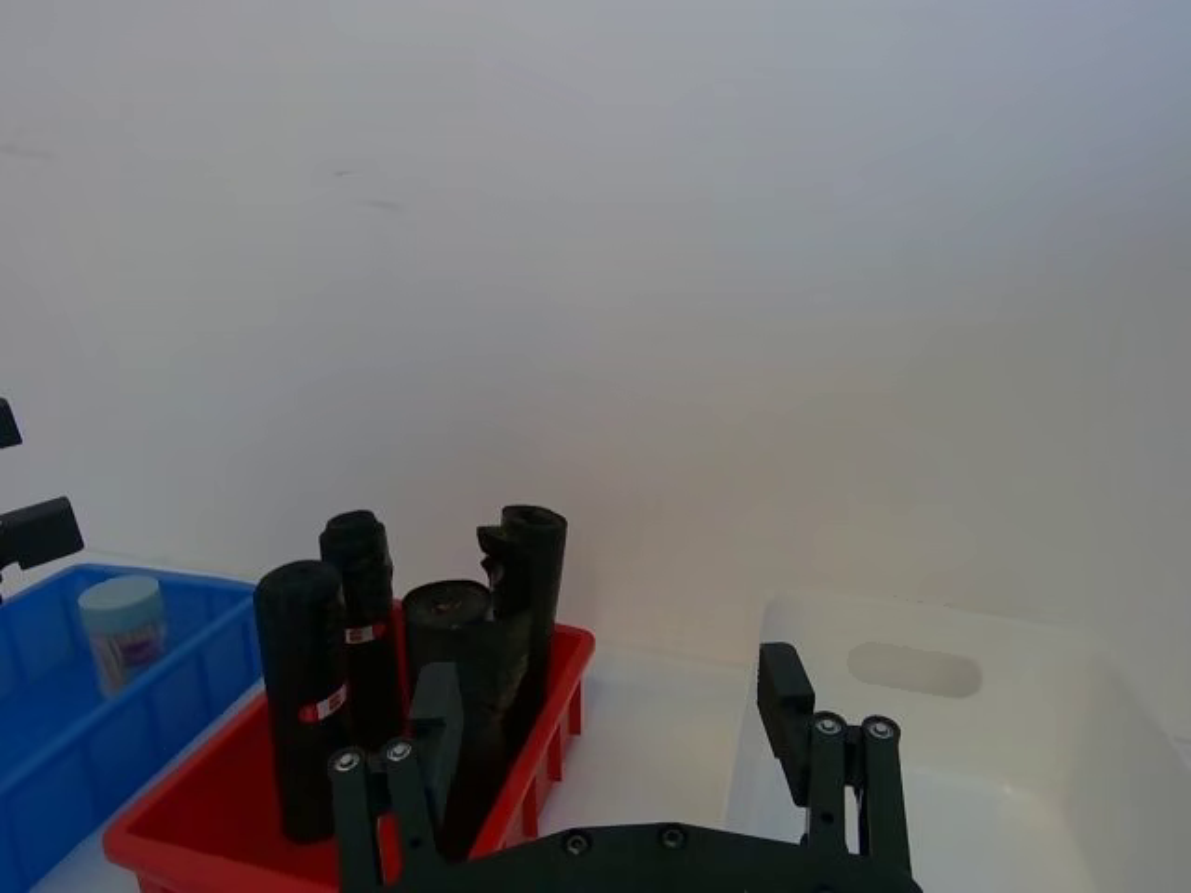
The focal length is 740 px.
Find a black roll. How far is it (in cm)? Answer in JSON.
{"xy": [300, 596], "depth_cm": 37.1}
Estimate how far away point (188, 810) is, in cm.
37.7
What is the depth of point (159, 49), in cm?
57.7
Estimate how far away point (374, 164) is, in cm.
55.7
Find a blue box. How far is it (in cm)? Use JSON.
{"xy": [80, 748], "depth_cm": 40.6}
